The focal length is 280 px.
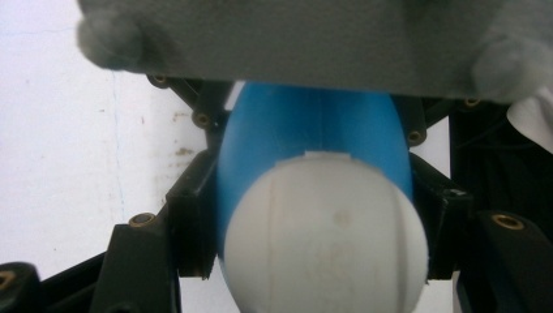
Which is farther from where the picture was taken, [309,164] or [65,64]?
[65,64]

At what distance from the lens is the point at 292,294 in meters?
0.058

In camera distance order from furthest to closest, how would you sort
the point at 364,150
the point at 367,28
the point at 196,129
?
1. the point at 196,129
2. the point at 364,150
3. the point at 367,28

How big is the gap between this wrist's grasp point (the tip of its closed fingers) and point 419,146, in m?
0.181

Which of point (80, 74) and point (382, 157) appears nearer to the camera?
point (382, 157)

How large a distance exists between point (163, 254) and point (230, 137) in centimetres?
3.5

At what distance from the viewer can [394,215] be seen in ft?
0.199

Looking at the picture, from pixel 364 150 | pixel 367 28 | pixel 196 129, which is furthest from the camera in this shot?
pixel 196 129

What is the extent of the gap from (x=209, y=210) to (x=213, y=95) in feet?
0.169

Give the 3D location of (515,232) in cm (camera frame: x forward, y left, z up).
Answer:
(6.6, -5.6, -1.8)

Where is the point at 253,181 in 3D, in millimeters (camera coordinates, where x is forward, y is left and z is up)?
(73, 6, -7)

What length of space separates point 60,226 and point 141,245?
10.45 inches

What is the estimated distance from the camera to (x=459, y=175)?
13.82 inches

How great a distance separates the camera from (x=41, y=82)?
257mm

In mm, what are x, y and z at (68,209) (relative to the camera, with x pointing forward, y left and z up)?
(261, 192, -50)

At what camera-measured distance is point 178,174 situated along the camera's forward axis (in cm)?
25.6

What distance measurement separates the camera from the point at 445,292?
0.253m

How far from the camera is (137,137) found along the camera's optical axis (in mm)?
256

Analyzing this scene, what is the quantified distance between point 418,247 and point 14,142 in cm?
33.9

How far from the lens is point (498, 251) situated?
0.197 ft

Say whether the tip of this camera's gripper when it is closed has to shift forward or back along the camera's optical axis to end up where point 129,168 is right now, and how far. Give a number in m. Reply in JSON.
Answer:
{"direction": "forward", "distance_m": 0.145}

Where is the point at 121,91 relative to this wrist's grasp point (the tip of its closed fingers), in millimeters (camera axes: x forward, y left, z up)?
(143, 150, 65)

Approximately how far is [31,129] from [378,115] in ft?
1.026

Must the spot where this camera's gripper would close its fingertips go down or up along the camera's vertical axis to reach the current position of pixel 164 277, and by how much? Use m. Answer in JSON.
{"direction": "down", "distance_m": 0.017}

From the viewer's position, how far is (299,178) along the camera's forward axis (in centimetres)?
6.5

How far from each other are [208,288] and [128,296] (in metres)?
0.232

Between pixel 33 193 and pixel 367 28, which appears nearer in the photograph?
pixel 367 28
